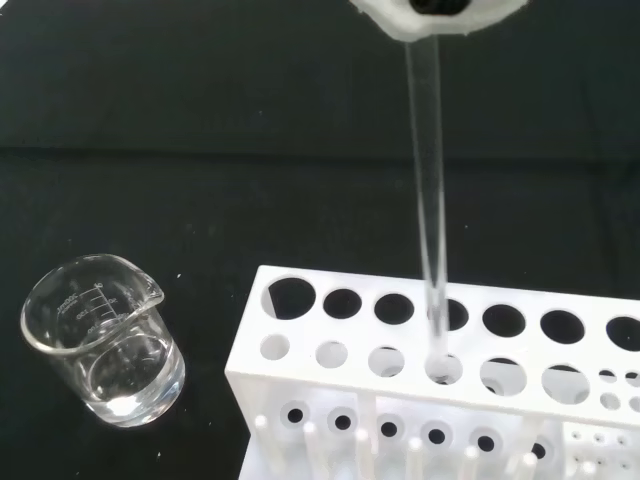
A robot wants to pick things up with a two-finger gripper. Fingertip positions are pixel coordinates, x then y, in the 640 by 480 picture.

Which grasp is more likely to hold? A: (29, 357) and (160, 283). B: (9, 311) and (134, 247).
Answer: A

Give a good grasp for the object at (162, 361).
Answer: [[48, 391], [179, 306]]

